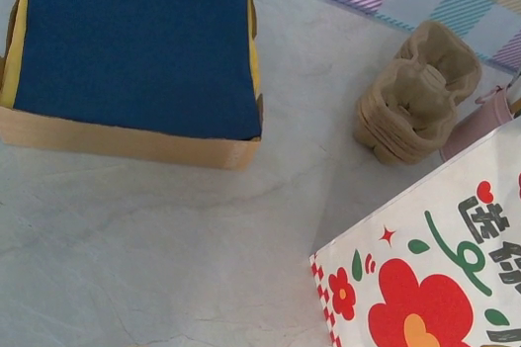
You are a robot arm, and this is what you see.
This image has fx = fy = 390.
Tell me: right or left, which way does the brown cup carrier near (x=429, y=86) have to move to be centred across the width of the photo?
left
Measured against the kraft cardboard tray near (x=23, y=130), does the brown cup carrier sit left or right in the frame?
right
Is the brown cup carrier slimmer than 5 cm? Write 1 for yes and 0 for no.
0
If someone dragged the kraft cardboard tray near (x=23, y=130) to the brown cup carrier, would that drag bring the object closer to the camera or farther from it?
farther
